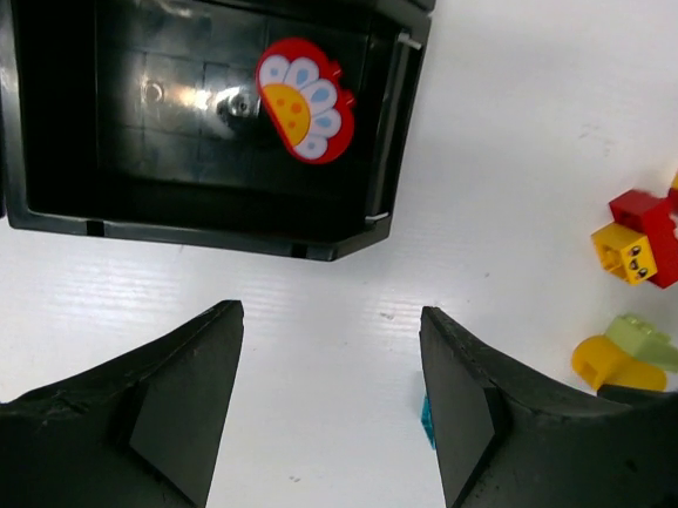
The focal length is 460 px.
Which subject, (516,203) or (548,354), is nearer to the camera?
(516,203)

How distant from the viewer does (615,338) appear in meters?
0.348

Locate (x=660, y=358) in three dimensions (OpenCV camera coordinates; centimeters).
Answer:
(23.8, 7.7, 33.2)

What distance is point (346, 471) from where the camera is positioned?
1.225ft

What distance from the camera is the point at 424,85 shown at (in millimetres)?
274

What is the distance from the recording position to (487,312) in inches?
13.24

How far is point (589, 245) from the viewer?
327 mm

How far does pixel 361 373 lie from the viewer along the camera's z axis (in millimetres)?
341

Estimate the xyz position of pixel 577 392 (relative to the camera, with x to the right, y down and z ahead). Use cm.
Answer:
(4.1, 2.4, 7.8)

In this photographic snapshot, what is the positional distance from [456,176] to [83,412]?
10.58 inches

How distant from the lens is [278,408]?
0.343 meters

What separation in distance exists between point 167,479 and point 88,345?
0.255m

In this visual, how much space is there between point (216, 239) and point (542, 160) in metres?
0.217

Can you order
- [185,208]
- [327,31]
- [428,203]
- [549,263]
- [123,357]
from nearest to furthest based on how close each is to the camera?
[123,357] < [185,208] < [327,31] < [428,203] < [549,263]

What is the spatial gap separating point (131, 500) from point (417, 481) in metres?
0.362

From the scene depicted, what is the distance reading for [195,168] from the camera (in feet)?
0.890

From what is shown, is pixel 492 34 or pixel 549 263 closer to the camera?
pixel 492 34

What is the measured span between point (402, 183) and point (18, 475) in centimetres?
26.2

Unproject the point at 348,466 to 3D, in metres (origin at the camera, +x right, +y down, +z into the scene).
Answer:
(0.008, 0.174, 0.372)

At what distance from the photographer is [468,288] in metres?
0.327

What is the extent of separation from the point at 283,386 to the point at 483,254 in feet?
0.565

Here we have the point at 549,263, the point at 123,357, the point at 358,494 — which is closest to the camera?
the point at 123,357

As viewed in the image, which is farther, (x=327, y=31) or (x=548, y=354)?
(x=548, y=354)
